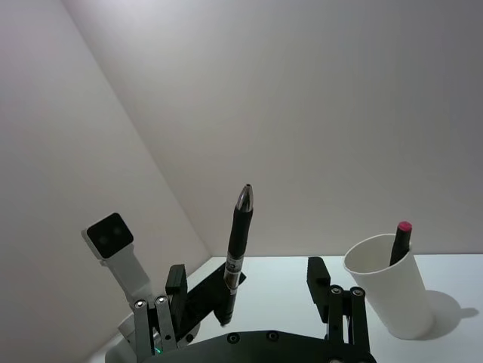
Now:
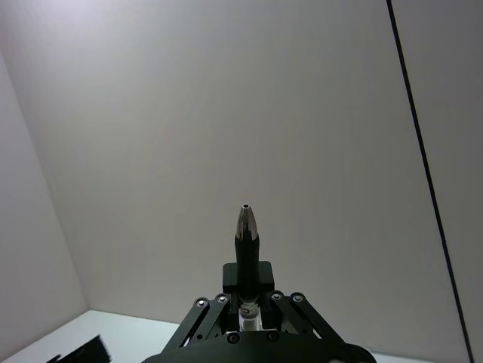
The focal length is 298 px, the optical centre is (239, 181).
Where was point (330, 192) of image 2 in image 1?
[428, 98]
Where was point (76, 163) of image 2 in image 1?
[173, 136]
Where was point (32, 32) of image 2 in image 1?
[111, 30]
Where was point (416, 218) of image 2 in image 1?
out of view
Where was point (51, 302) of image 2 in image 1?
[183, 253]
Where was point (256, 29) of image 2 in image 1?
out of view
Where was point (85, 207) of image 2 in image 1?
[189, 172]
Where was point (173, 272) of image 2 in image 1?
[278, 212]
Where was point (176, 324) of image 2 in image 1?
[291, 256]
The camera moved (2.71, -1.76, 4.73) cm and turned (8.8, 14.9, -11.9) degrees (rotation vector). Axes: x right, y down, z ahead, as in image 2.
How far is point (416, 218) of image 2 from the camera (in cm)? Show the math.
Match in image 1: out of view, so can't triangulate
Depth by eye ≈ 35.9 cm
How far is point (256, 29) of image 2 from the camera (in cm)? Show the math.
Match in image 1: out of view, so can't triangulate
Depth by eye ≈ 41.5 cm
